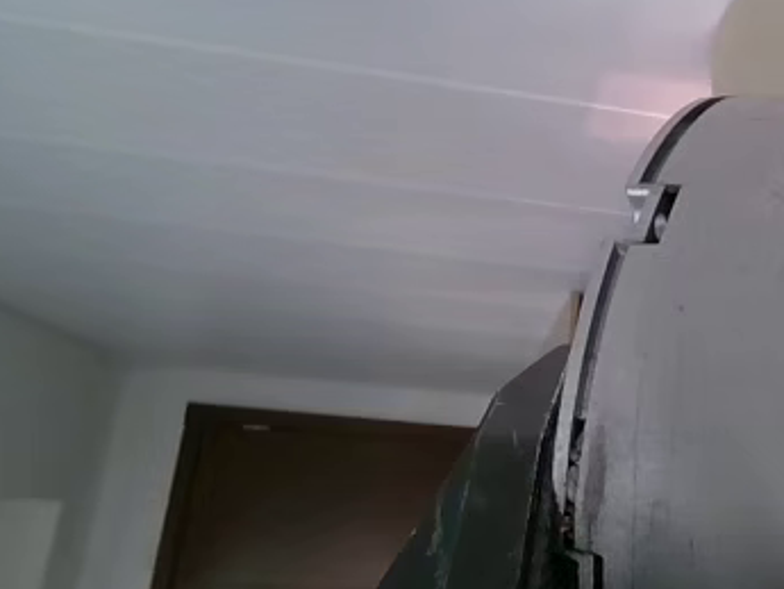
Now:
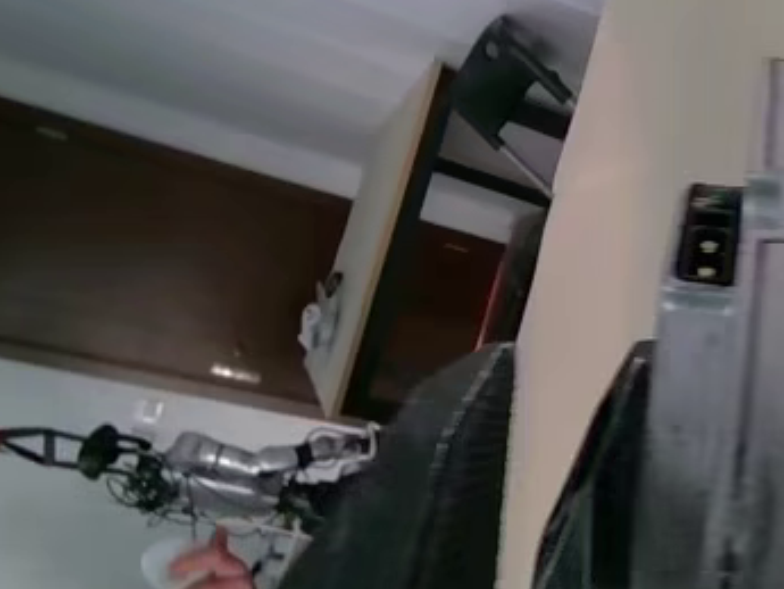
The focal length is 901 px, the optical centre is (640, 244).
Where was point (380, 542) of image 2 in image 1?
on the gripper
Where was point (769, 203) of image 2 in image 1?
moved
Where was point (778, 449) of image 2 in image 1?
moved
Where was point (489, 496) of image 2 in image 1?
on the gripper
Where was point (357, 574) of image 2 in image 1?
on the gripper
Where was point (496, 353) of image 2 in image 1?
on the gripper
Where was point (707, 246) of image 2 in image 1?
on the gripper
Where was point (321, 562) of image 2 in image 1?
on the gripper
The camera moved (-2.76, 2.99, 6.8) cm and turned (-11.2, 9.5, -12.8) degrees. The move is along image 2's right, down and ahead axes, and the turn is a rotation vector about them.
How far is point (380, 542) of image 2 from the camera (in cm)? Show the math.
Same point in image 1: it moves with the camera, so can't triangulate
Depth ≈ 7.0 cm
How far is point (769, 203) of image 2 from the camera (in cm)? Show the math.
Same point in image 1: it moved, so can't triangulate
Depth ≈ 8.1 cm
